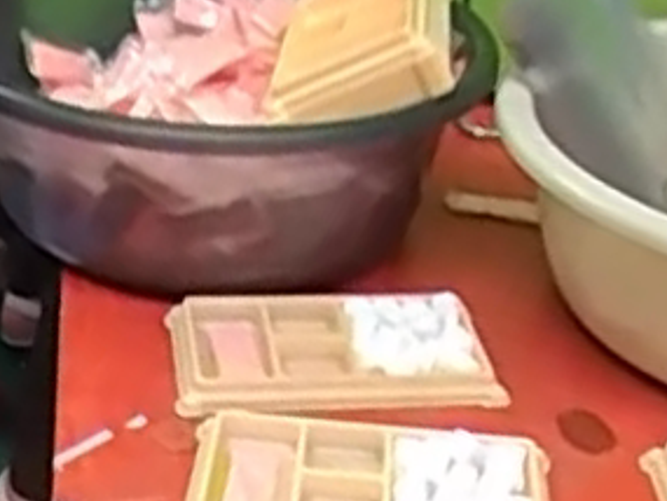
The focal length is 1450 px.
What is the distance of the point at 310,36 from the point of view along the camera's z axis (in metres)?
0.718

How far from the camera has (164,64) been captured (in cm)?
76.6

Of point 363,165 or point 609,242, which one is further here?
point 363,165

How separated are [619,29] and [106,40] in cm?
29.6

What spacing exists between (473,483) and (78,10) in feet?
1.393

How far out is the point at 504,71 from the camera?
0.670 meters

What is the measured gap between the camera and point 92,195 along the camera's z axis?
0.634 m

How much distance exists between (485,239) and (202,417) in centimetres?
22.6

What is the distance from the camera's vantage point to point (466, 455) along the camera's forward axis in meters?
0.535

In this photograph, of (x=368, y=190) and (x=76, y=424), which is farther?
(x=368, y=190)

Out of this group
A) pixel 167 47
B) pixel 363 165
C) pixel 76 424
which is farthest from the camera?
pixel 167 47

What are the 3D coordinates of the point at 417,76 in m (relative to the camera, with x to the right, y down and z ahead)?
(0.036, -0.074, 0.628)

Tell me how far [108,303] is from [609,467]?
0.768 ft

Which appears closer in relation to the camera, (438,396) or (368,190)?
(438,396)

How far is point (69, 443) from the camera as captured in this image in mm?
564

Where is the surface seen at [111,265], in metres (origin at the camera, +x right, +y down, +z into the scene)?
(-0.101, 0.007, 0.659)

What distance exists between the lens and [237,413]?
0.573m

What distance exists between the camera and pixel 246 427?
570 mm

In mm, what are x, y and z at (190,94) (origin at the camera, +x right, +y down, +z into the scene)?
(-71, -77, 732)

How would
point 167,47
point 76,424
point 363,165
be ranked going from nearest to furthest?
point 76,424 < point 363,165 < point 167,47

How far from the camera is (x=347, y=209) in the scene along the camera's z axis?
0.669 meters

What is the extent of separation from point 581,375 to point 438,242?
16.5 centimetres

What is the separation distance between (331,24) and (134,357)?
0.633 feet
